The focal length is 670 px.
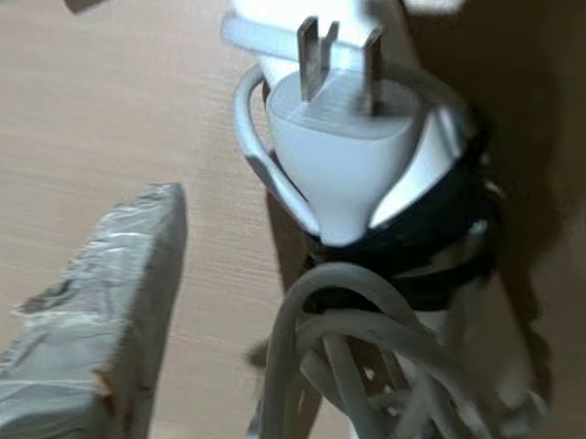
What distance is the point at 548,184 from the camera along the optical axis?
0.178 metres

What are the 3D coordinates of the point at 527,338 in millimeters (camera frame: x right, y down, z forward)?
(69, 35, 192)

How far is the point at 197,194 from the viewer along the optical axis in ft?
0.648

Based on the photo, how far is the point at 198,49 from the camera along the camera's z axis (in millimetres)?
184

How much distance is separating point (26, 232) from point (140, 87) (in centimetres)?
6.2

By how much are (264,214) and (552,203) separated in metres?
0.081

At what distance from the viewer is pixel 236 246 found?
7.89 inches

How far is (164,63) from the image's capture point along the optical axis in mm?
187

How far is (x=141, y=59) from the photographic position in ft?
0.618

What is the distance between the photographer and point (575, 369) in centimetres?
19.1

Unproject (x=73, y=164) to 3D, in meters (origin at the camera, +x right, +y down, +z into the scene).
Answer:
(-0.065, -0.016, 0.203)

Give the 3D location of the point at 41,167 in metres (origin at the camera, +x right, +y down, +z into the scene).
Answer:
(-0.075, -0.015, 0.205)

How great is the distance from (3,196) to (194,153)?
2.52 inches

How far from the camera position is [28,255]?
0.708ft

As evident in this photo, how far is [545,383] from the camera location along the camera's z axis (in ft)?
0.638

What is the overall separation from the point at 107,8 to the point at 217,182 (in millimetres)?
55

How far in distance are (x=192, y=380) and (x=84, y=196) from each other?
68mm
